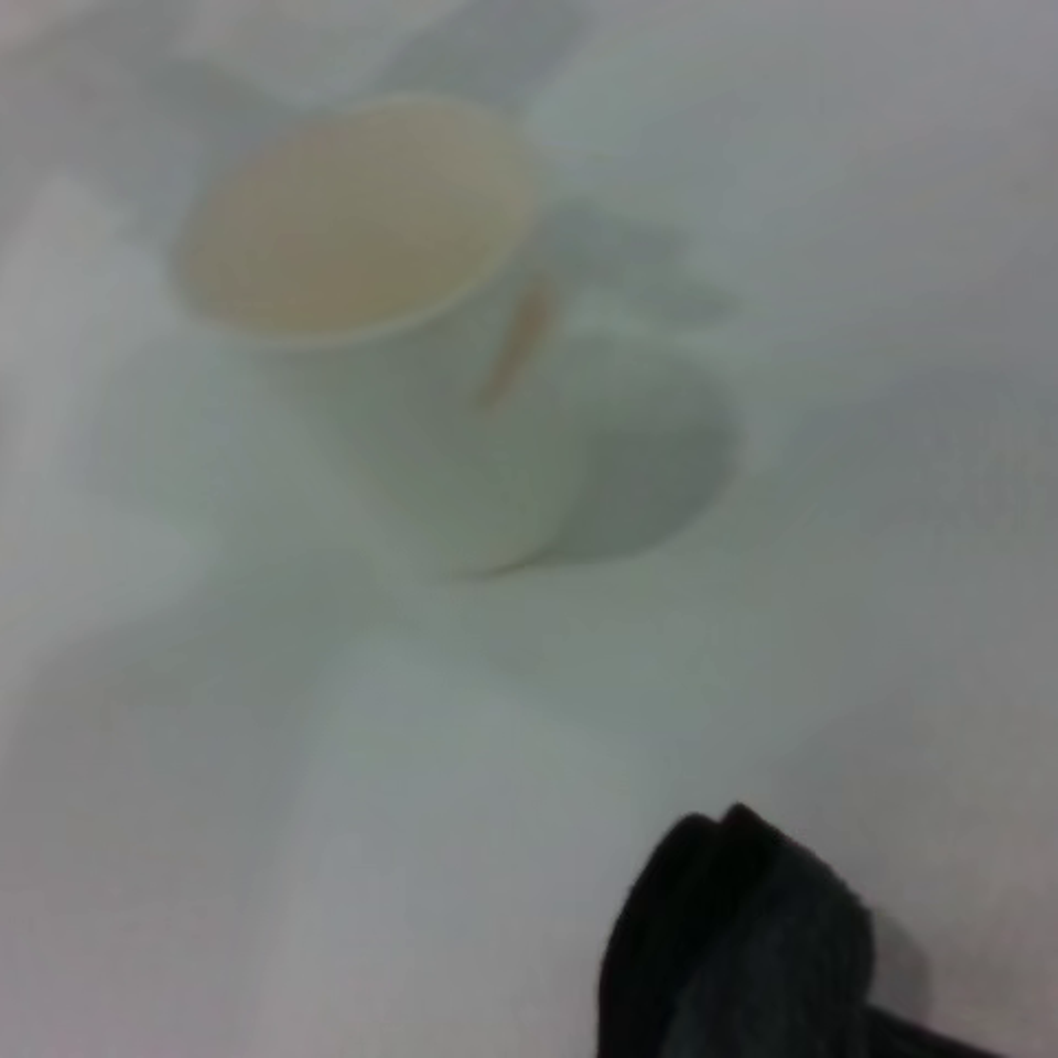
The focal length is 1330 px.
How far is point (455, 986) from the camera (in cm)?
23.4
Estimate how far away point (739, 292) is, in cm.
32.0
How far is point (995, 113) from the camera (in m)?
0.333
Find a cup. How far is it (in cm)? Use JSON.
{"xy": [364, 254], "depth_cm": 26.9}
